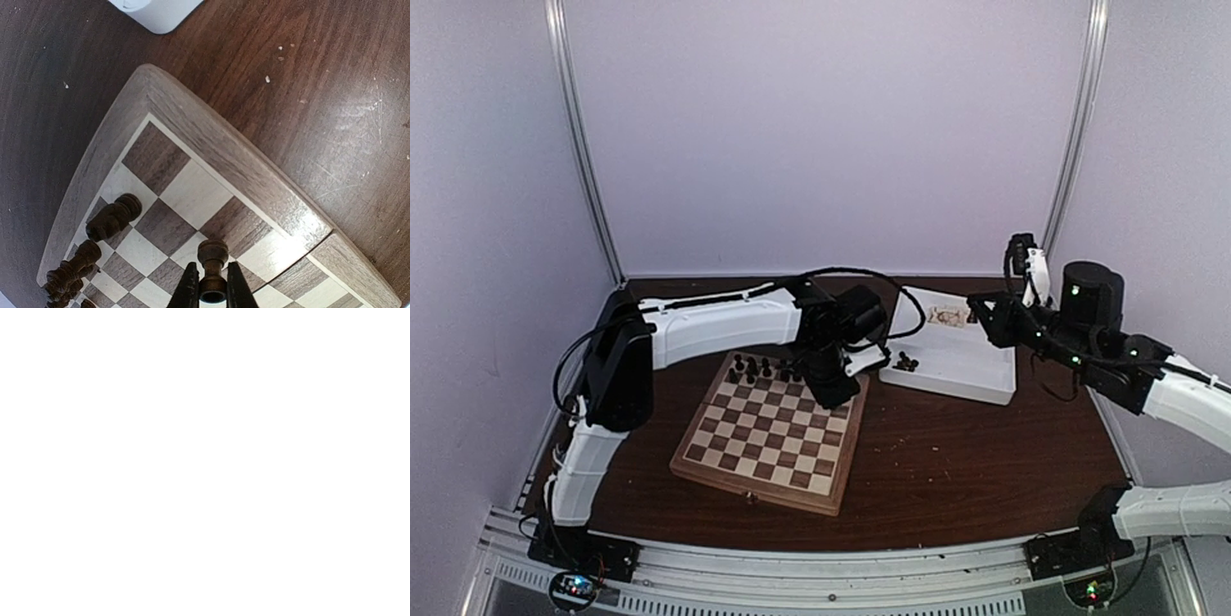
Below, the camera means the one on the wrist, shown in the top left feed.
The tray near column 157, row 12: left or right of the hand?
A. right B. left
B. left

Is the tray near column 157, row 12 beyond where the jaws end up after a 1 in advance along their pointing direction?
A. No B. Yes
B. Yes

